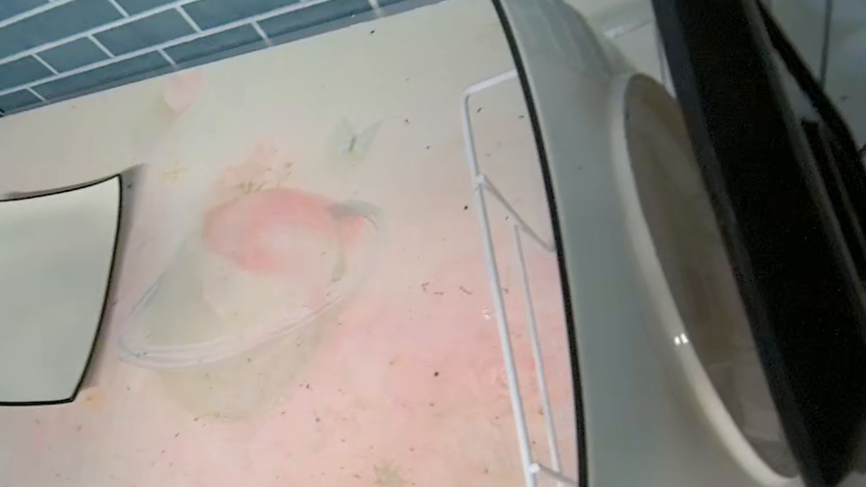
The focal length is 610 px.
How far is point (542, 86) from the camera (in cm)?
20.5
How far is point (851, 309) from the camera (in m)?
0.17
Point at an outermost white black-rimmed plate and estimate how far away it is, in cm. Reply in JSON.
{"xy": [32, 314], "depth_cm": 64.2}
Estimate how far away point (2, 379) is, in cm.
63.2
